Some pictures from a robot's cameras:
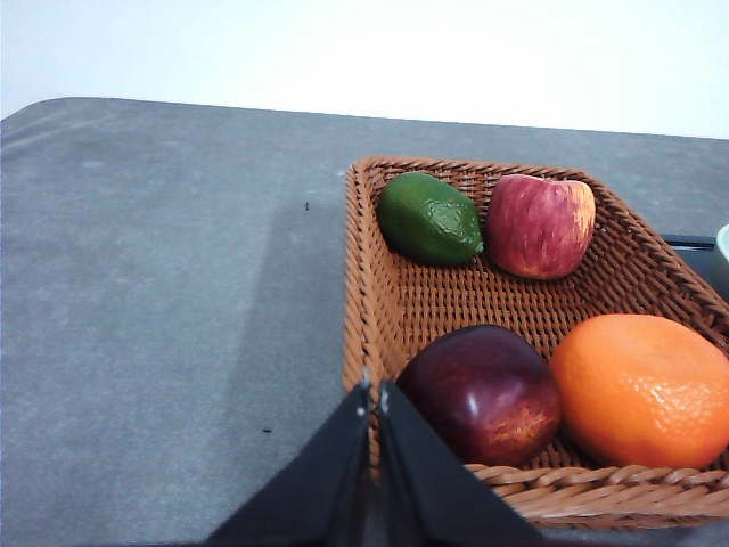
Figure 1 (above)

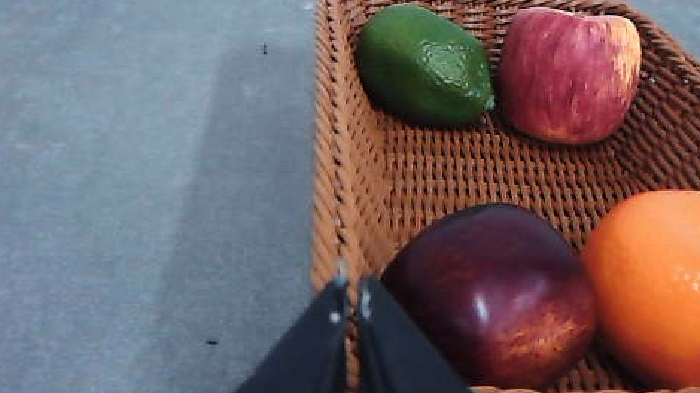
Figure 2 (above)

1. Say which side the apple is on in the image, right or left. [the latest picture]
right
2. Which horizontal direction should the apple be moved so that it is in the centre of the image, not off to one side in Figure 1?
left
